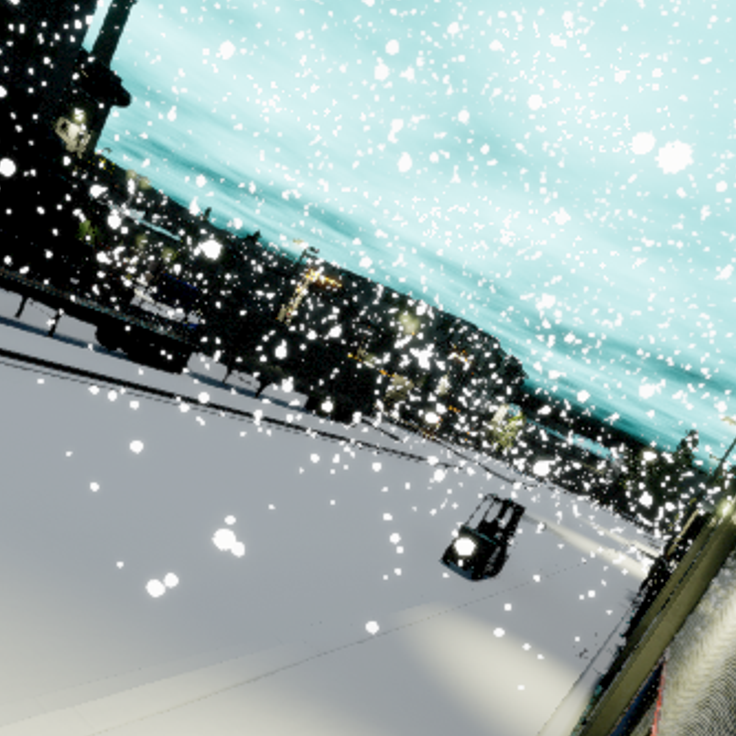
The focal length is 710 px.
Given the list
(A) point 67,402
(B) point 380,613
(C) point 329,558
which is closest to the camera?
(B) point 380,613

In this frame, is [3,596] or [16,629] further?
[3,596]

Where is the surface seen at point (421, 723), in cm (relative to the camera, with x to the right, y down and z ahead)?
(65, 435, 826)

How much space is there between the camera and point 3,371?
1534 cm

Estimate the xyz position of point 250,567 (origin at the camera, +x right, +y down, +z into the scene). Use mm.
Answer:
(-1976, 3337, 11226)

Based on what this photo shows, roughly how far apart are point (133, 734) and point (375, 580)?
9405 mm

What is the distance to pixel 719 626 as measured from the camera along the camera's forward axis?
175 inches

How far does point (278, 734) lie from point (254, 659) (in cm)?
125

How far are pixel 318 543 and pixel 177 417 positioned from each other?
748 centimetres

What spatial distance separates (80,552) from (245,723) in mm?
3608

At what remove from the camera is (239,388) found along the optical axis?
120 ft

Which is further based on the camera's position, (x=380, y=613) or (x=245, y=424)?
(x=245, y=424)

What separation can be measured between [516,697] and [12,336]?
50.4 ft

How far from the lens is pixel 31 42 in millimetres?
34151

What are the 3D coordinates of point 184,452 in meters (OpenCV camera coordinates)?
(-4.50, 2.09, 16.53)

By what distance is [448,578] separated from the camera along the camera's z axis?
700 inches

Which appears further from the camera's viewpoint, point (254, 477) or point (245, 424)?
point (245, 424)

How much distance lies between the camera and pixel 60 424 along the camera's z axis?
13605 millimetres

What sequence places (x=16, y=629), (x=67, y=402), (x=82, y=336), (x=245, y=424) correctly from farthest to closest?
1. (x=82, y=336)
2. (x=245, y=424)
3. (x=67, y=402)
4. (x=16, y=629)

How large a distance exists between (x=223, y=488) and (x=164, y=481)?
6.70ft

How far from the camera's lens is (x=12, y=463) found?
33.5 ft

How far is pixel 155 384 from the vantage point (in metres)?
22.2

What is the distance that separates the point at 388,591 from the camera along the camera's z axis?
14.0 m
